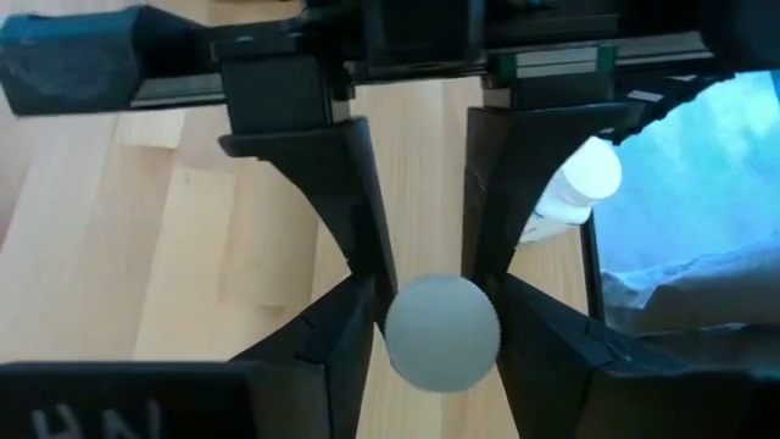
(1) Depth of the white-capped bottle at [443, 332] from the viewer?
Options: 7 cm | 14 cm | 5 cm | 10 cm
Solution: 10 cm
